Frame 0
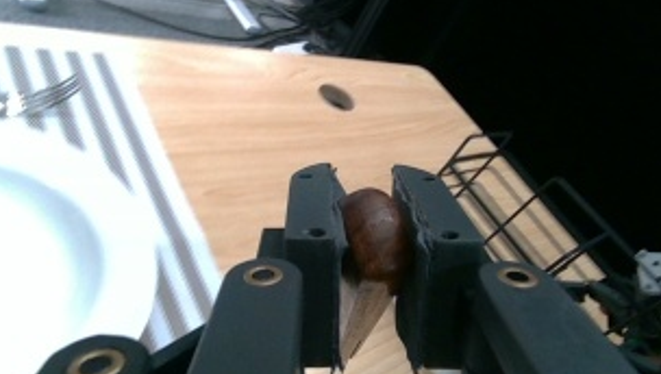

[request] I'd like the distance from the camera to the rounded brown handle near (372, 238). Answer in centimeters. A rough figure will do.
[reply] 10 cm
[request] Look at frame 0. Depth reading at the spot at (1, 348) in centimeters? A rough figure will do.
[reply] 24 cm
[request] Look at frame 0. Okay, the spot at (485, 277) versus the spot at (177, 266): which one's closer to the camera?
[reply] The spot at (485, 277)
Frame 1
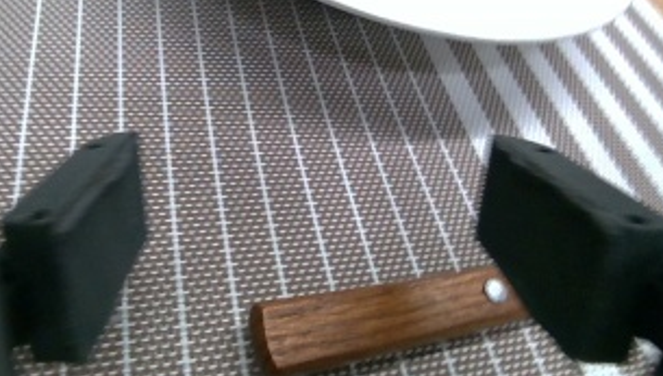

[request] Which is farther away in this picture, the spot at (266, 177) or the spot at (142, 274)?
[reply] The spot at (266, 177)
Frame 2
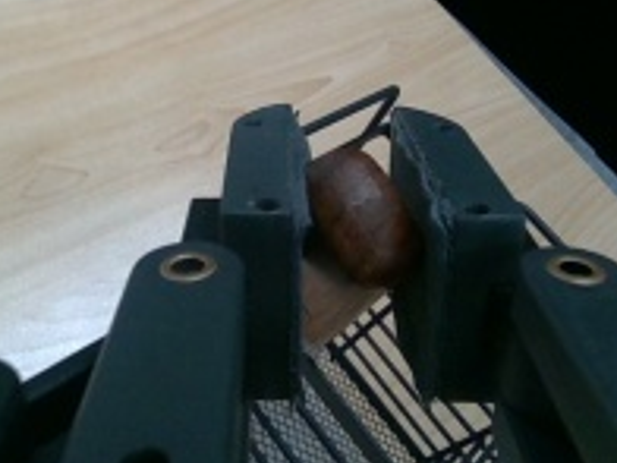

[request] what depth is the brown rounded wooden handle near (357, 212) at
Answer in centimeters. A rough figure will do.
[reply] 10 cm
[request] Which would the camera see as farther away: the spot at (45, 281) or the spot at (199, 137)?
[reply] The spot at (199, 137)
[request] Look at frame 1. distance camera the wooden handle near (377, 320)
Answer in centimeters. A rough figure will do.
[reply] 11 cm
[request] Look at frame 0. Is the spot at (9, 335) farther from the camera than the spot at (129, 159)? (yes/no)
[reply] No
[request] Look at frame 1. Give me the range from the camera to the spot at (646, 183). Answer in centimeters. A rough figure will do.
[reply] 18 cm
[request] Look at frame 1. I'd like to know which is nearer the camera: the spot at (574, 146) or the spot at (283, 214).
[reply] The spot at (283, 214)
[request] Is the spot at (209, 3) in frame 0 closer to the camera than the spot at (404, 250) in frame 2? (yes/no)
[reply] No
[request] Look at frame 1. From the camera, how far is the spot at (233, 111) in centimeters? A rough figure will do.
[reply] 14 cm
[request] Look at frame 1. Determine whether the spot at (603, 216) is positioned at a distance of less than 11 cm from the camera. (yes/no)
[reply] Yes
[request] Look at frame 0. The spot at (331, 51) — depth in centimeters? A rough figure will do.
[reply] 214 cm
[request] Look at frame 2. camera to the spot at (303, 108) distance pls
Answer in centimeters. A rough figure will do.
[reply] 40 cm
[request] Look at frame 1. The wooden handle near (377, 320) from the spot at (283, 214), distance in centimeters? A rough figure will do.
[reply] 4 cm
